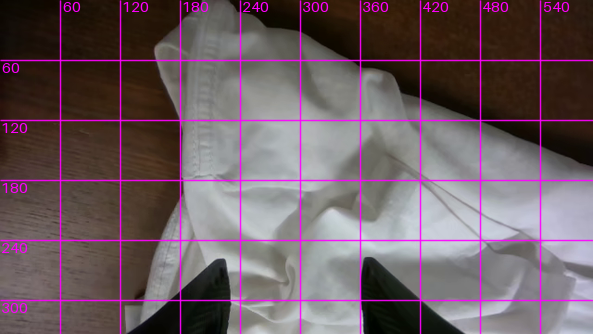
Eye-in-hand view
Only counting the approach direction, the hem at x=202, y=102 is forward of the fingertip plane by 2.3 in.
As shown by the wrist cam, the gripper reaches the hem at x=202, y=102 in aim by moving up.
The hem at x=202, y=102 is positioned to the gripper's left.
